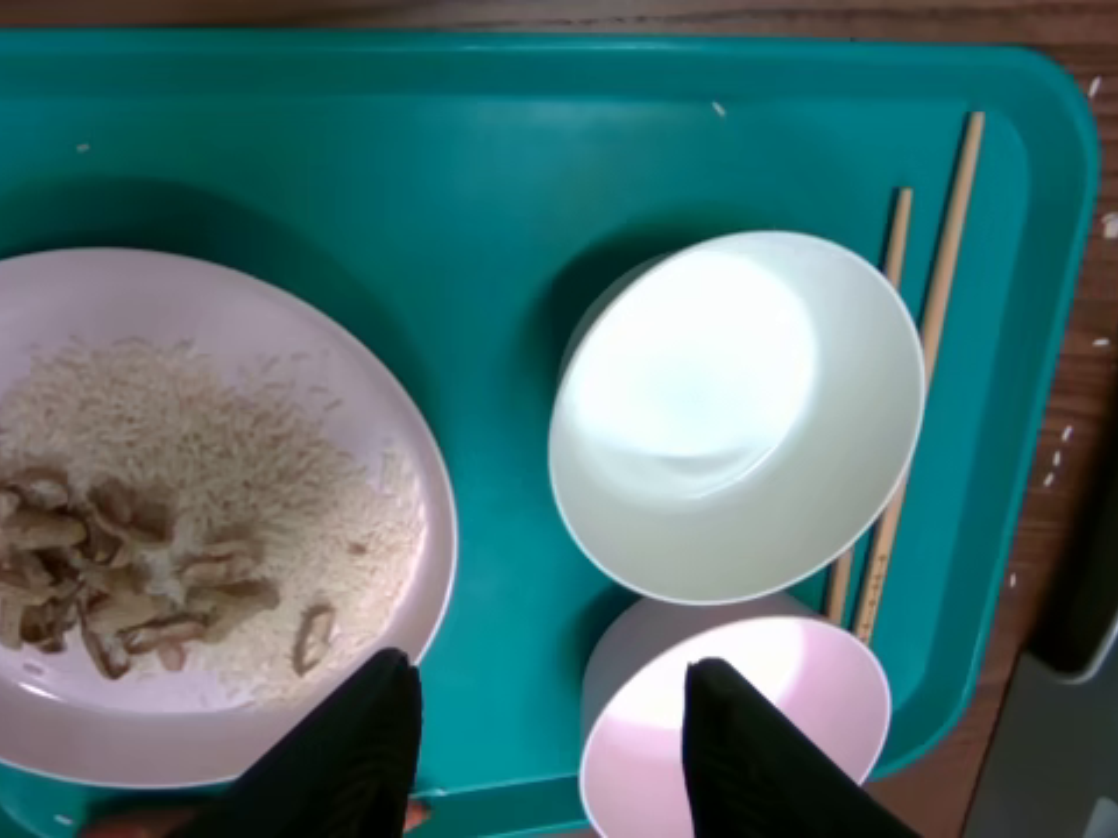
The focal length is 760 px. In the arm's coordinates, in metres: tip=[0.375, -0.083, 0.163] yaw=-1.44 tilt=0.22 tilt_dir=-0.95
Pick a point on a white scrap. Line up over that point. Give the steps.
White scrap: pixel (1114, 222)
Where the gripper would land: (454, 349)
Gap right in the picture ≈ 0.246 m
Gap up in the picture ≈ 0.039 m
Picture right, in the arm's axes = (cos(yaw), sin(yaw)) = (cos(-1.44), sin(-1.44)) = (0.130, -0.991)
Picture up, in the arm's axes = (-sin(yaw), cos(yaw)) = (0.991, 0.130)
Move = gap right * picture right + gap up * picture up = 0.246 * (0.130, -0.991) + 0.039 * (0.991, 0.130) = (0.071, -0.239) m
Target = tip + move = (0.375, -0.083) + (0.071, -0.239) = (0.446, -0.322) m
Distance to move = sqrt(0.071^2 + (-0.239)^2) = 0.249 m
Lined up to begin with (within 0.02 m)? 0.249 >= 0.02, so no
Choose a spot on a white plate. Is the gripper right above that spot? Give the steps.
White plate: pixel (157, 732)
Where the gripper would land: (454, 349)
Gap right in the picture ≈ -0.111 m
Gap up in the picture ≈ -0.134 m
Picture right, in the arm's axes = (cos(yaw), sin(yaw)) = (cos(-1.44), sin(-1.44)) = (0.130, -0.991)
Picture up, in the arm's axes = (-sin(yaw), cos(yaw)) = (0.991, 0.130)
Move = gap right * picture right + gap up * picture up = -0.111 * (0.130, -0.991) + (-0.134) * (0.991, 0.130) = (-0.147, 0.093) m
Target = tip + move = (0.375, -0.083) + (-0.147, 0.093) = (0.228, 0.010) m
Distance to move = sqrt((-0.147)^2 + 0.093^2) = 0.174 m
Lined up (within 0.02 m)? 0.174 >= 0.02, so no
